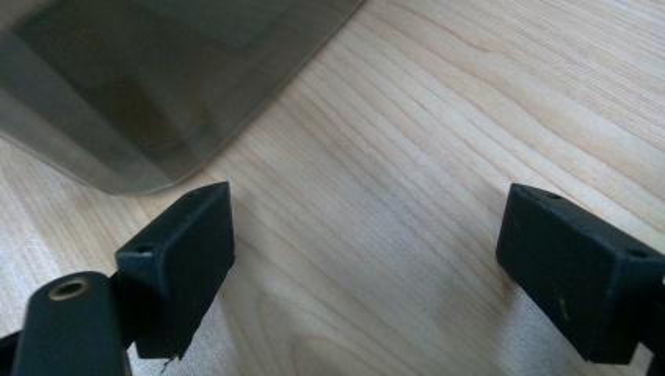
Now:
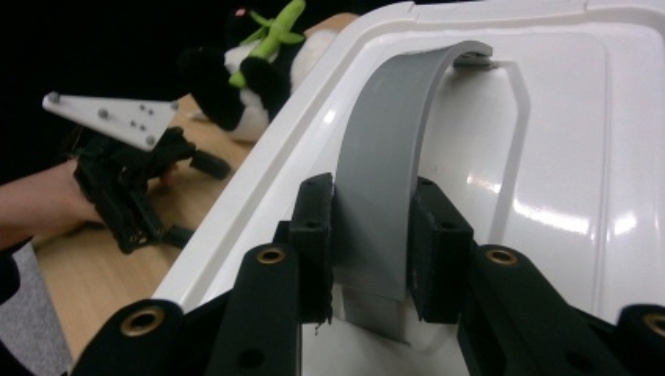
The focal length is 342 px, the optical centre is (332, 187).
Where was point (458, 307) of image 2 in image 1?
on the gripper
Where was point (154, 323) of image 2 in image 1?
on the gripper
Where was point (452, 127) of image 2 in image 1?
out of view
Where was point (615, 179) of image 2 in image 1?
out of view
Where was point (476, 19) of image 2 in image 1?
out of view
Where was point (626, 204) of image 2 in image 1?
out of view
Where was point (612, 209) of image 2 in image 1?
out of view
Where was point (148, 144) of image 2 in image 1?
out of view
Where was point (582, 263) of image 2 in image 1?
out of view
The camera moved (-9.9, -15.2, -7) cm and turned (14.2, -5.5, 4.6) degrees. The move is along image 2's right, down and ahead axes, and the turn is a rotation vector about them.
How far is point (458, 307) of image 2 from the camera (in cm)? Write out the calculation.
In image 1: it moves with the camera, so can't triangulate
Depth ≈ 8.0 cm
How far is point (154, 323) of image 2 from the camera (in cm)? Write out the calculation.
In image 1: it moves with the camera, so can't triangulate
Depth ≈ 5.8 cm
